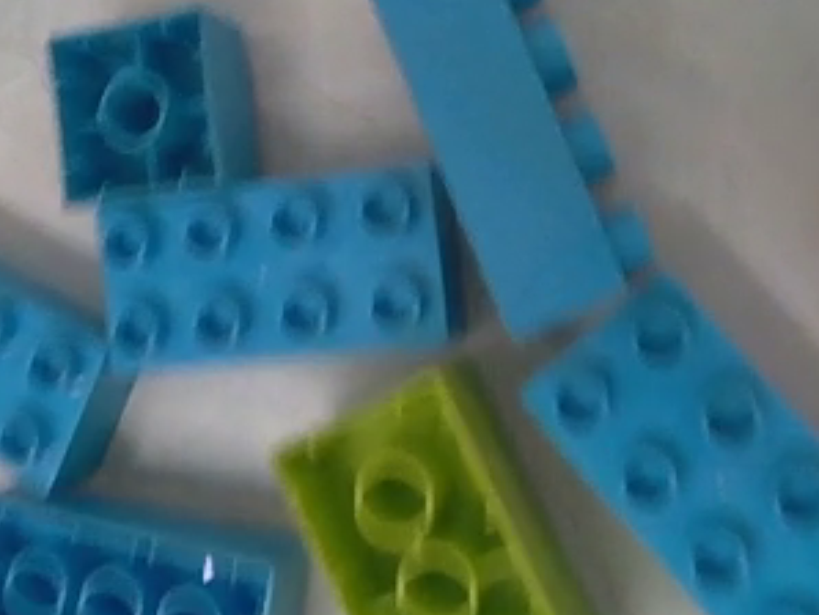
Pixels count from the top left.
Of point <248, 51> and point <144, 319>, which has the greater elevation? Point <144, 319>
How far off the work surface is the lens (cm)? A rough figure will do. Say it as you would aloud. Twenty centimetres
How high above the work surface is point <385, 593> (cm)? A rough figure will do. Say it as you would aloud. Three centimetres
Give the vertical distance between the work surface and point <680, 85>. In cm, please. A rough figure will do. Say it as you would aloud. Zero centimetres
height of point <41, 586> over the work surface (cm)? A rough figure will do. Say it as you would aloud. Two centimetres
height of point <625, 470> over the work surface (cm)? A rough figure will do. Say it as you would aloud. Two centimetres
